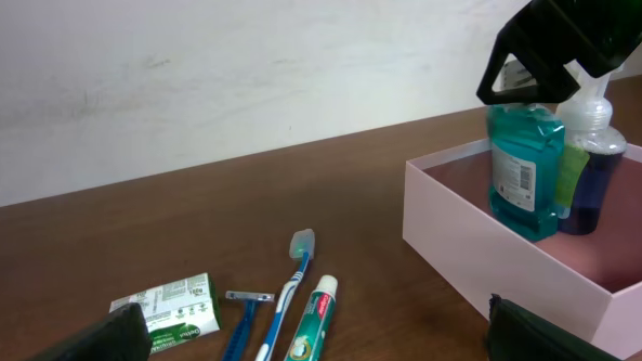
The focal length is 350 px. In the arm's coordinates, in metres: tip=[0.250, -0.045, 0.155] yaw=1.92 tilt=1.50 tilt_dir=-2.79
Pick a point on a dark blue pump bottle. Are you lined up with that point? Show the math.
Dark blue pump bottle: pixel (590, 178)
Spot straight below the gripper: below the image
Error right in the image ~ 0.246 m
Error up in the image ~ 0.223 m
Image right, in the arm's axes = (cos(yaw), sin(yaw)) = (cos(1.92), sin(1.92)) = (-0.342, 0.940)
Image up, in the arm's axes = (-sin(yaw), cos(yaw)) = (-0.940, -0.342)
Move = error right * image right + error up * image up = 0.246 * (-0.342, 0.940) + 0.223 * (-0.940, -0.342) = (-0.294, 0.155) m
New position = tip + move = (0.250, -0.045) + (-0.294, 0.155) = (-0.044, 0.110) m
Distance to move = sqrt((-0.294)**2 + 0.155**2) = 0.332 m
Lined up (within 0.02 m)? 0.332 >= 0.02, so no
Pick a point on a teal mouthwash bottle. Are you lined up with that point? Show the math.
Teal mouthwash bottle: pixel (524, 172)
Spot straight below the gripper: below the image
Error right in the image ~ 0.188 m
Error up in the image ~ 0.233 m
Image right, in the arm's axes = (cos(yaw), sin(yaw)) = (cos(1.92), sin(1.92)) = (-0.342, 0.940)
Image up, in the arm's axes = (-sin(yaw), cos(yaw)) = (-0.940, -0.342)
Move = error right * image right + error up * image up = 0.188 * (-0.342, 0.940) + 0.233 * (-0.940, -0.342) = (-0.283, 0.097) m
New position = tip + move = (0.250, -0.045) + (-0.283, 0.097) = (-0.033, 0.052) m
Distance to move = sqrt((-0.283)**2 + 0.097**2) = 0.299 m
Lined up (within 0.02 m)? 0.299 >= 0.02, so no
